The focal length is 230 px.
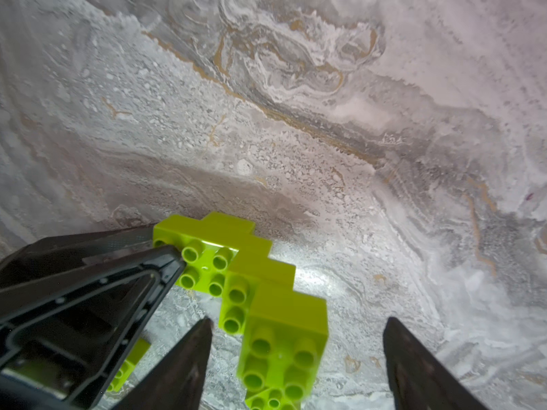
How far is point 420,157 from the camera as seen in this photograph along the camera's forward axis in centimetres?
13.8

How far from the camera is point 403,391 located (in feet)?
0.263

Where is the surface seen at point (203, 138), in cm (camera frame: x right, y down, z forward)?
(-4.5, -4.1, 15.6)

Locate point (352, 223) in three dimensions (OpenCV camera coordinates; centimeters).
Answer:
(5.5, 1.2, 15.5)

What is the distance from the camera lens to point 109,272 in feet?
0.377

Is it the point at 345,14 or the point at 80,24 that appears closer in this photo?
the point at 345,14

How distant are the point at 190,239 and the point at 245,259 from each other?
33 mm

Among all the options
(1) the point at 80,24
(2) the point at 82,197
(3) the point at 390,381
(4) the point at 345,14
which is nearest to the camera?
(3) the point at 390,381

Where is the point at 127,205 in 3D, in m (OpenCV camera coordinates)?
(-0.103, 0.000, 0.176)

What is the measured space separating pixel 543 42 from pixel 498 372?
216 millimetres

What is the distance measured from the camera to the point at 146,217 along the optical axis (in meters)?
0.176

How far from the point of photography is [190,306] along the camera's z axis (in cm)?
19.0

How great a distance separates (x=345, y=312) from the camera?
17.2 cm

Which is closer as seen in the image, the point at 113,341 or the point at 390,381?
the point at 390,381

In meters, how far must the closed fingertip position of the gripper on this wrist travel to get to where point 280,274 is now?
0.025

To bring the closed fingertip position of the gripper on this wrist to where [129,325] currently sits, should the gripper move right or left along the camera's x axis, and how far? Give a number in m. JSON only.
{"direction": "left", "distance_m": 0.082}

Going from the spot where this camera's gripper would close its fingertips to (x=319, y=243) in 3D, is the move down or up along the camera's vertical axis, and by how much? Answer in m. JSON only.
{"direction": "up", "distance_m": 0.024}

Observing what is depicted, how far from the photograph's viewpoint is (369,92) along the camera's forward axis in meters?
0.134

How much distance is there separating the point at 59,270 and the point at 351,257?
17.6 centimetres

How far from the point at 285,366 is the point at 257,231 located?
3.49 inches

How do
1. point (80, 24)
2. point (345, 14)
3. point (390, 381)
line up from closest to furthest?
point (390, 381), point (345, 14), point (80, 24)

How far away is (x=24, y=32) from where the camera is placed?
0.156 meters

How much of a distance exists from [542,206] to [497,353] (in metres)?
0.109

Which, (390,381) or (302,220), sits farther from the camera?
(302,220)

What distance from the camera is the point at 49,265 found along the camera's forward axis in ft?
0.456

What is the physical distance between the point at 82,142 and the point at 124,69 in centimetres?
5.6

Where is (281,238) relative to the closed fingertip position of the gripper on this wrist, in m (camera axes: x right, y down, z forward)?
(-0.003, -0.027, 0.069)
